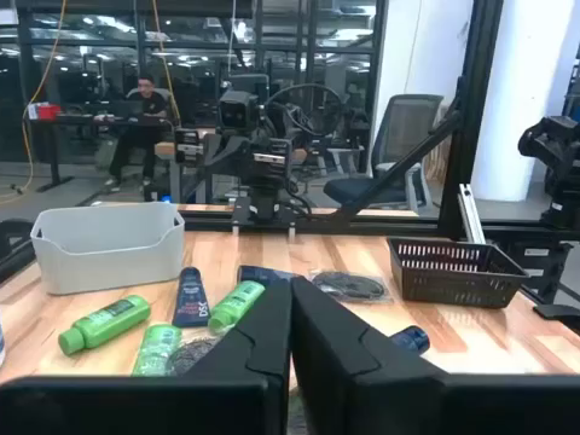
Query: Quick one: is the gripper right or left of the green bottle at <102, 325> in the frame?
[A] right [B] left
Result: A
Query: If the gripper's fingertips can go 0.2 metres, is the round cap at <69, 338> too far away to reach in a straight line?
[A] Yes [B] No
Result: A
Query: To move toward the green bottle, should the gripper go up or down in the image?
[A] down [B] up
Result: A
